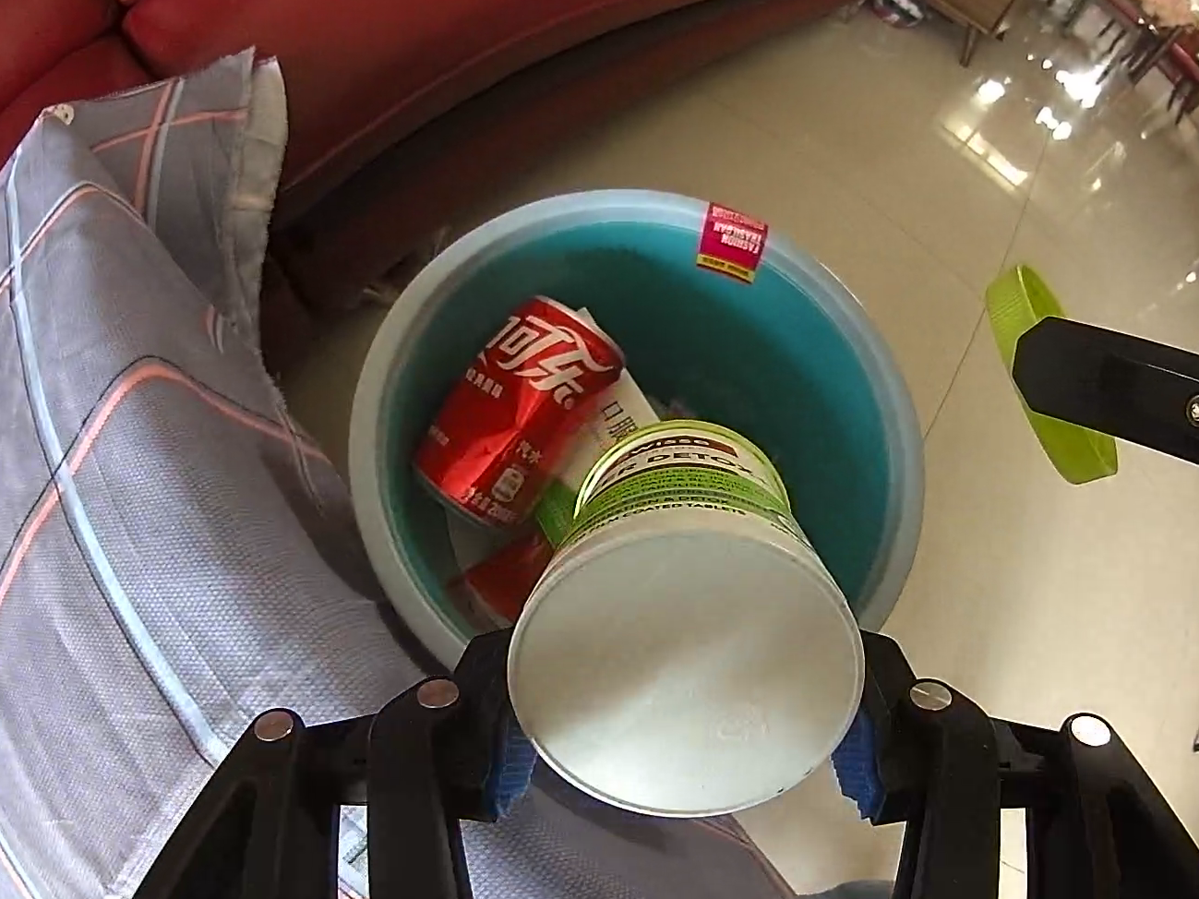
Estimate how far the red can at (493, 445) lies from the teal bin at (785, 362) in the physical scene. Report lengths in mm.
Answer:
approx. 160 mm
Give the true size of the red can along its longest axis. Report lengths in mm.
Answer:
approx. 90 mm
Depth check: which is nearer the camera, the teal bin or the red can?
Answer:
the red can
